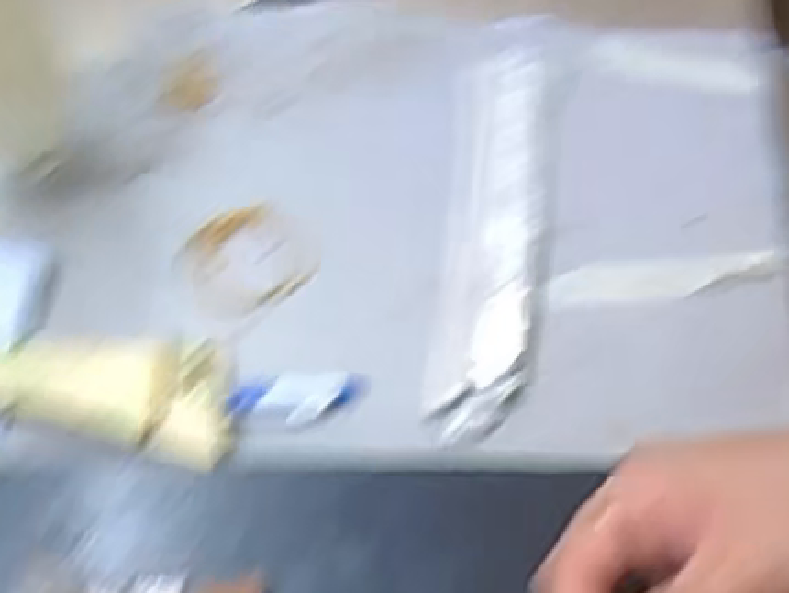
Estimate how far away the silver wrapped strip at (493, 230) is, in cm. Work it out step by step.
Edge pixels: (531, 18), (466, 443)
Actual span ≈ 19.7 cm
Span in pixels = √((531 − 466)² + (443 − 18)²) = 430 px
Focal length ≈ 1030 px
Distance = focal length × actual span ÷ span in pixels = 1030 × 19.7 ÷ 430 = 47.2 cm
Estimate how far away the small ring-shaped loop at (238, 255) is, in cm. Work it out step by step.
Edge pixels: (188, 293), (303, 232)
Actual span ≈ 6.0 cm
Span in pixels = √((303 − 188)² + (293 − 232)²) = 130 px
Distance = focal length × actual span ÷ span in pixels = 1030 × 6.0 ÷ 130 = 47.5 cm
